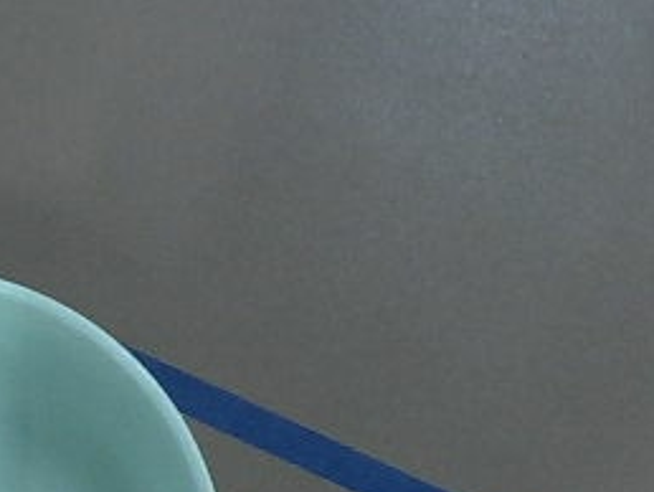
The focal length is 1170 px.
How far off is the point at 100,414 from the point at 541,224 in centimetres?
12.8

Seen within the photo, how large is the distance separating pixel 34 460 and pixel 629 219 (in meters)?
0.166

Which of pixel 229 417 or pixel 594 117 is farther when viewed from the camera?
pixel 594 117

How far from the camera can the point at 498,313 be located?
308mm

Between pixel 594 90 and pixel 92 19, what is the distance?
134 millimetres

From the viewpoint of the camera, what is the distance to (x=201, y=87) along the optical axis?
0.311m

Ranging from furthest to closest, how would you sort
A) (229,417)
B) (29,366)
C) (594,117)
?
(594,117) > (229,417) > (29,366)

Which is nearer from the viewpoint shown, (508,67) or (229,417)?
(229,417)

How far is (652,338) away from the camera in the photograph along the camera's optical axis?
0.311 meters

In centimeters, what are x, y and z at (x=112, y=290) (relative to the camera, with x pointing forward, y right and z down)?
(29.9, -5.5, 1.1)

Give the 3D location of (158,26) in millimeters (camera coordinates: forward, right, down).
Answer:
(313, -45, -57)

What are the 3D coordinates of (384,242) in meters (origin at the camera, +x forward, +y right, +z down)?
(0.308, 0.015, -0.001)

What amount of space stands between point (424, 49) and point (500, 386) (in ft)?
0.300

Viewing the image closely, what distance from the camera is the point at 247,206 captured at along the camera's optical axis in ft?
1.006

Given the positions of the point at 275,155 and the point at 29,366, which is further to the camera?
the point at 275,155

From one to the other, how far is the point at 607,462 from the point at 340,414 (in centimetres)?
7.0

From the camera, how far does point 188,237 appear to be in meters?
0.304

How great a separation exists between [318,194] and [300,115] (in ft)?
0.070

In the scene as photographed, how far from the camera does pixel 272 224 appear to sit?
30.6cm

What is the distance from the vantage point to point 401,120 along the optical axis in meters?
0.314

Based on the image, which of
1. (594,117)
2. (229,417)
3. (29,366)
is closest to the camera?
(29,366)

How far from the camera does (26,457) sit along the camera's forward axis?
0.900ft

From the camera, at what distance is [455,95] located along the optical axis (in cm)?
31.7
